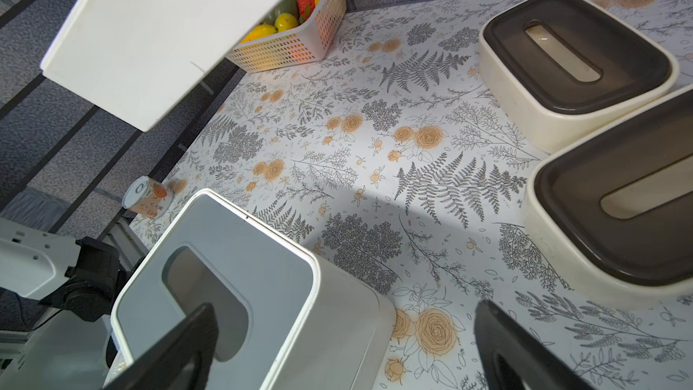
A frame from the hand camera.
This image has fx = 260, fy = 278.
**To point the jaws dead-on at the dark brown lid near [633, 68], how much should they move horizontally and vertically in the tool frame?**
right by 27.2 centimetres, up by 5.6 centimetres

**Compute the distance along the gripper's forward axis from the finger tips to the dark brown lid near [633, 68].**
19.9 centimetres

